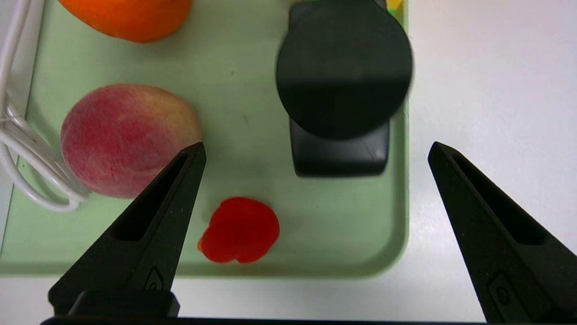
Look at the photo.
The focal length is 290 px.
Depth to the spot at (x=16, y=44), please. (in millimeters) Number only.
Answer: 206
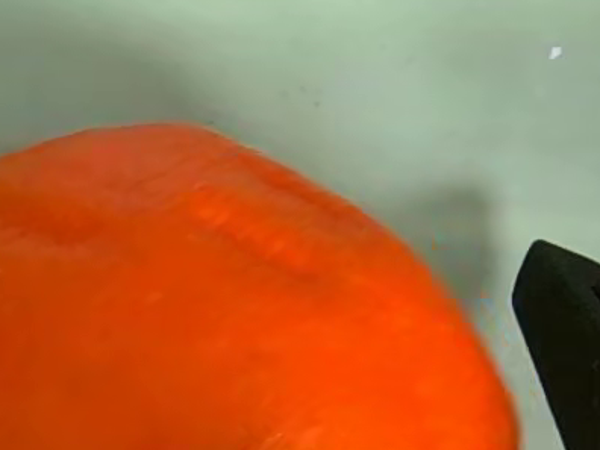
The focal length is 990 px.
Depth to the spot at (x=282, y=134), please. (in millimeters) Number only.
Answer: 150
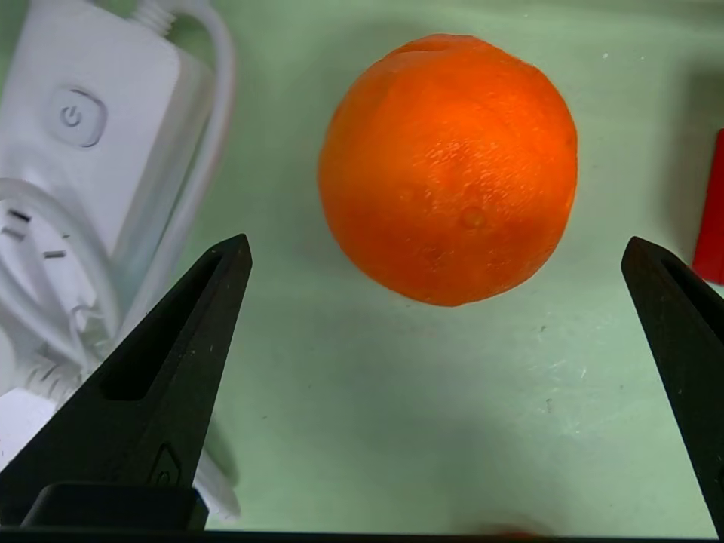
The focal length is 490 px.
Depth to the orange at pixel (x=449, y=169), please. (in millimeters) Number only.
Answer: 121
